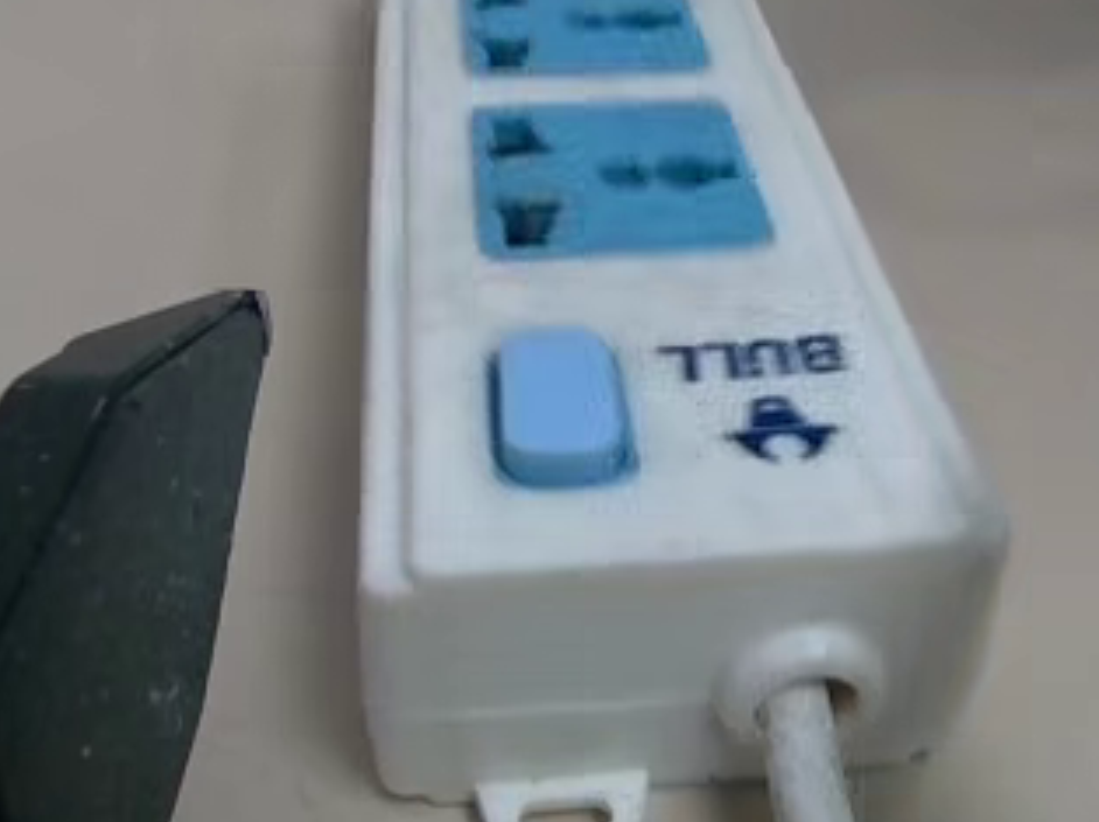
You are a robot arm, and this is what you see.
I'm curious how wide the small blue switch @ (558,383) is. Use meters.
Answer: 0.012 m
